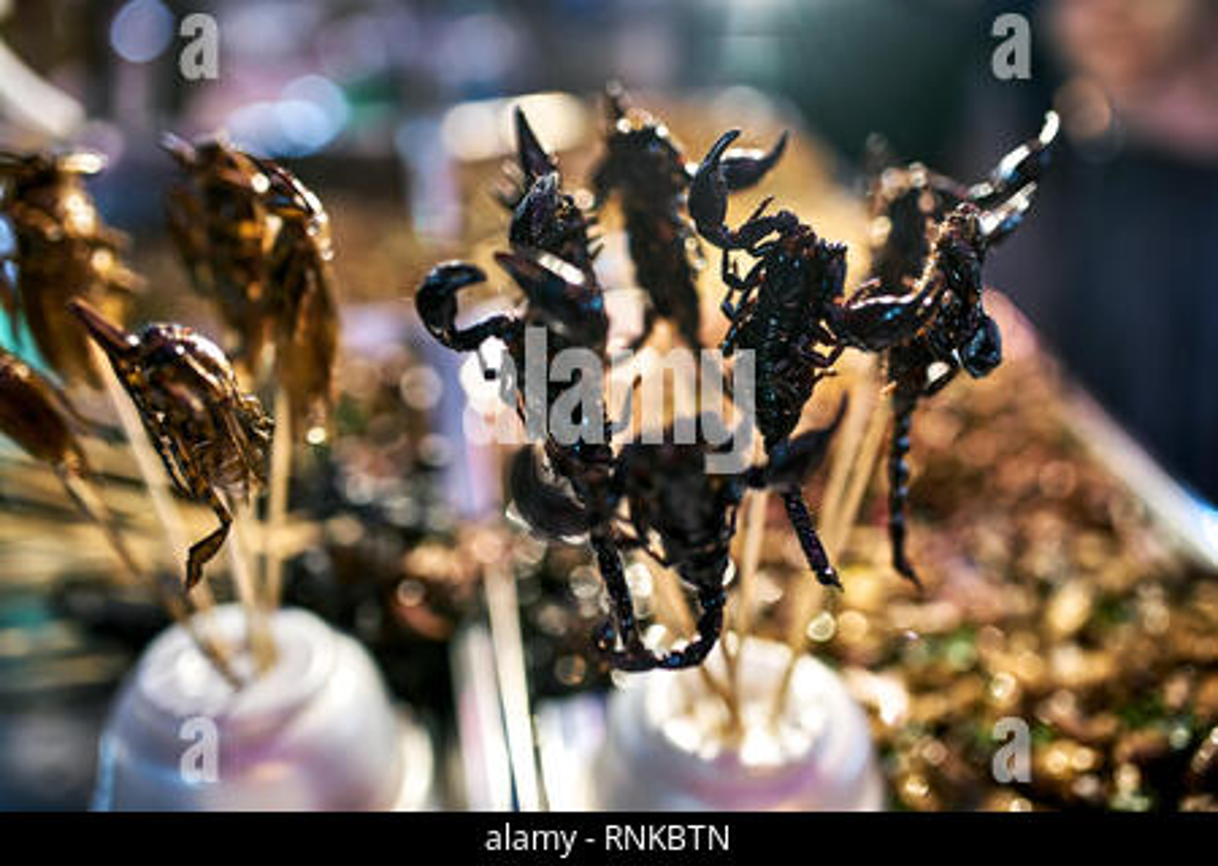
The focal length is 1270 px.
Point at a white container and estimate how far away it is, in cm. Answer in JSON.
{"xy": [261, 729], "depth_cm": 34.0}
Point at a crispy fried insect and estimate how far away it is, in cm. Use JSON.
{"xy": [937, 290], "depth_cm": 25.6}
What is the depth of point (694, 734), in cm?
33.6
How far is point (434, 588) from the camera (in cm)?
45.4
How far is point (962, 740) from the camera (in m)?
0.40
